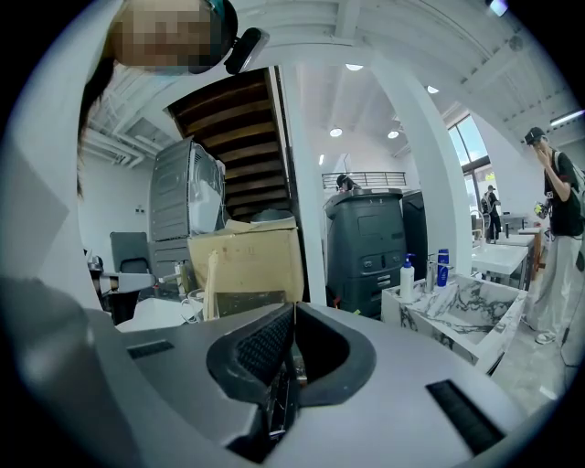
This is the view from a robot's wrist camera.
the surface at x=390, y=313 further from lens than the surface at x=409, y=207 -> no
Distance of the surface at x=396, y=200 from the lens? -> 83.8 centimetres
The surface at x=198, y=245 further away than the surface at x=172, y=254? -> no
